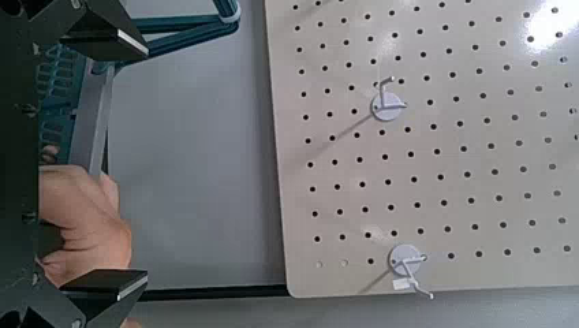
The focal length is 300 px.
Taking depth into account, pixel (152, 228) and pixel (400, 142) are 34 centimeters apart.
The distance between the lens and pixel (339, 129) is 35 centimeters.
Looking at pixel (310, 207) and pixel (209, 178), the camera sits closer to pixel (310, 207).
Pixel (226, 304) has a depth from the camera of 38 centimeters.
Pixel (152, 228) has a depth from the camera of 41 centimeters.
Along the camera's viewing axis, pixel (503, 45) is 33 centimeters out.
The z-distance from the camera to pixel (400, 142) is 34 centimeters.
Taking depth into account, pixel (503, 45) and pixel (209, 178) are 39 centimeters apart.
